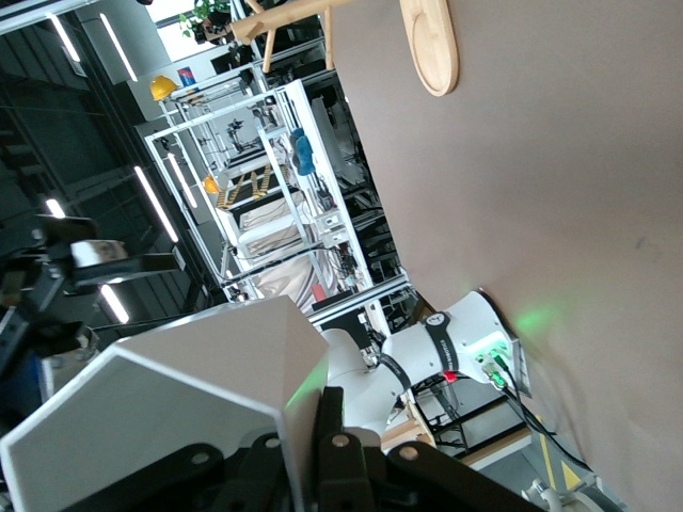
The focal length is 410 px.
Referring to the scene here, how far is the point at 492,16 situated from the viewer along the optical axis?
47.9 centimetres

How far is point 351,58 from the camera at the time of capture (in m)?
1.053

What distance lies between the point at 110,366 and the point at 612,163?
45.2cm

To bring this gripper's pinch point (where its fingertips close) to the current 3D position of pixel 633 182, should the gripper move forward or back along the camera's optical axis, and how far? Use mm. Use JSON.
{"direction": "forward", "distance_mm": 225}

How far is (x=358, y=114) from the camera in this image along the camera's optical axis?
1.222 meters

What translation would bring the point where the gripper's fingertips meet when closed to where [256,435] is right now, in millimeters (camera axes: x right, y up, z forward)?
(-30, -22, 26)

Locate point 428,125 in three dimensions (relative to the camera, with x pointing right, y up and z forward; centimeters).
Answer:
(15.9, 25.1, 78.0)

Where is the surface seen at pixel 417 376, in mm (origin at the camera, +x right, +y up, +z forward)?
(156, -251, 875)

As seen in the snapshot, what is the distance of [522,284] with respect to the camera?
0.682m

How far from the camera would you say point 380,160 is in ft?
3.953

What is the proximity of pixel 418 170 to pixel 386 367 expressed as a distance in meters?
0.441

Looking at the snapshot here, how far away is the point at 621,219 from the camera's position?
42.2 centimetres

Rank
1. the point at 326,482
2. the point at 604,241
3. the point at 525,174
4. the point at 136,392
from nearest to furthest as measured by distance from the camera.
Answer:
the point at 326,482, the point at 136,392, the point at 604,241, the point at 525,174

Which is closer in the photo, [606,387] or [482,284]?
[606,387]

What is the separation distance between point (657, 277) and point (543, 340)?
1.024 feet

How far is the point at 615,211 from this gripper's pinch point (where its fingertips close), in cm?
40.7

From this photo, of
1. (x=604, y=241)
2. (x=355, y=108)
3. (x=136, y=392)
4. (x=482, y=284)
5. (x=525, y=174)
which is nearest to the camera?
(x=136, y=392)

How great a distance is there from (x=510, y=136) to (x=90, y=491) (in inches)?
22.21

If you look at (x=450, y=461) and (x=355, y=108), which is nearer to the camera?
(x=450, y=461)

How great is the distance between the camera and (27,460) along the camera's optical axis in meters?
0.121

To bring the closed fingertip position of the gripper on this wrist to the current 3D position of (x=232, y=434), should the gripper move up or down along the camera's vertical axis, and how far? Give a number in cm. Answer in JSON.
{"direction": "down", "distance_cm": 2.0}

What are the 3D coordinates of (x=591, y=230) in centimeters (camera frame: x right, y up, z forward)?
(28.4, 3.1, 47.0)

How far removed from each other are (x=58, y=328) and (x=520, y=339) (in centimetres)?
73.5

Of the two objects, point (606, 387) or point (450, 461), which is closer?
point (450, 461)

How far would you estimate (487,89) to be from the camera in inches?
21.64

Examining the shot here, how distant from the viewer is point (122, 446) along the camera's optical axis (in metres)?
0.148

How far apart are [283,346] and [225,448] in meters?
0.068
